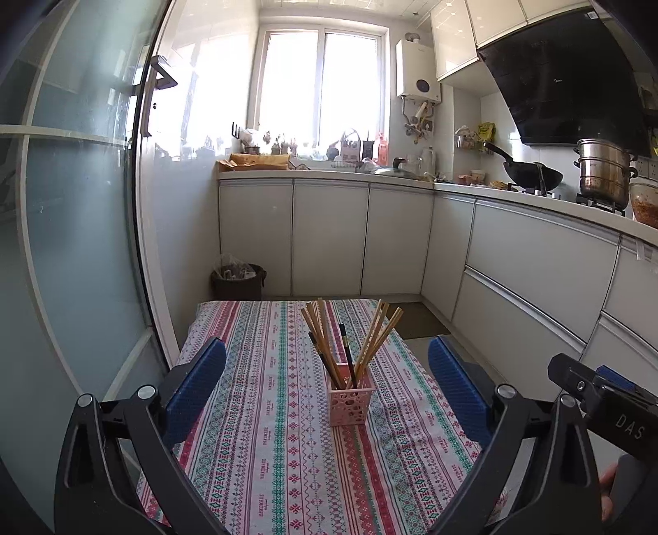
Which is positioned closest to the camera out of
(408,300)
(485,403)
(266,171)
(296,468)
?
(485,403)

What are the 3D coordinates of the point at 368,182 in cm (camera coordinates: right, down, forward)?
(21.0, -46.8, 129.0)

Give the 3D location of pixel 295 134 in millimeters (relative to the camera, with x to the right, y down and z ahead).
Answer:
(-264, -1045, 1752)

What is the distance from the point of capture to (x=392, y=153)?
5.761 ft

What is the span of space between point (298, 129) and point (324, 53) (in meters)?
0.76

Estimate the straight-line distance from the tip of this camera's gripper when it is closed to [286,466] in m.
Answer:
0.34

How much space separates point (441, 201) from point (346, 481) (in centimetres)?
136.1

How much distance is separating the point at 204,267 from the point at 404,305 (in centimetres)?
117.9

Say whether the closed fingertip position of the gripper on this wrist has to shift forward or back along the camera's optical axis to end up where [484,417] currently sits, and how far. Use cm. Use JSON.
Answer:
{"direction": "back", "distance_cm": 7.3}

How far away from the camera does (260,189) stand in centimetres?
122.9

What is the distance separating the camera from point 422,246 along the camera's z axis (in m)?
1.46

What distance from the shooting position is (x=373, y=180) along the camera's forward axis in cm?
128.8

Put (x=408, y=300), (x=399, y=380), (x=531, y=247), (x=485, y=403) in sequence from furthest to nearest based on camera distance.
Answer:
(x=408, y=300), (x=531, y=247), (x=399, y=380), (x=485, y=403)

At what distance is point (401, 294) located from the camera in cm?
155.3

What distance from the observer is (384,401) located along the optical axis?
1.538 feet

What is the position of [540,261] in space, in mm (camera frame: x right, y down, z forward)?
(718, -27, 641)

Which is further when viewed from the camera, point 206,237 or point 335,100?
point 335,100

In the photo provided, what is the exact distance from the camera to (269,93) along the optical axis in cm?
161.8

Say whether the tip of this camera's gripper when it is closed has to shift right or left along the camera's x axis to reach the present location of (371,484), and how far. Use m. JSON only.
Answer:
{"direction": "right", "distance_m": 0.067}

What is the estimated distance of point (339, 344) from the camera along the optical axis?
66.6 centimetres

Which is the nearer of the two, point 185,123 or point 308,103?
point 185,123

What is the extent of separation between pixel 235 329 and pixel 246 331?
1.36 inches

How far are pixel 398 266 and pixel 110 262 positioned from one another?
4.625 ft

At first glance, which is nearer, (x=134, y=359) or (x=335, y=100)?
(x=134, y=359)

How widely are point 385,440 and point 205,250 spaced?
40.75 inches

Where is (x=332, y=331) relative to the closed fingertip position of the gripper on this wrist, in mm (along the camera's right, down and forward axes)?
(10, 143, 588)

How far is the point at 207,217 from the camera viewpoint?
106.3cm
